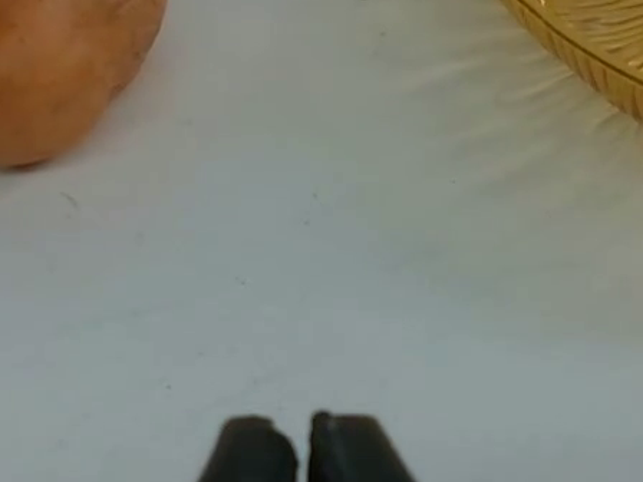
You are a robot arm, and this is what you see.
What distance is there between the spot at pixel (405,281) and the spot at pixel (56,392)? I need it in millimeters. Somewhere around 84 millimeters.
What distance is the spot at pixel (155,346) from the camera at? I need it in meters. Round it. 0.29 meters from the camera.
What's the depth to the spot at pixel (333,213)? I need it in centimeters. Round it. 32 centimeters from the camera.
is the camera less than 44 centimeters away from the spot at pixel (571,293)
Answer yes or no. Yes.
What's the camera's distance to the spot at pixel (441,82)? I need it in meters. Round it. Roughly 0.36 meters.
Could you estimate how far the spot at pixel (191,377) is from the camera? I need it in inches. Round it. About 11 inches.
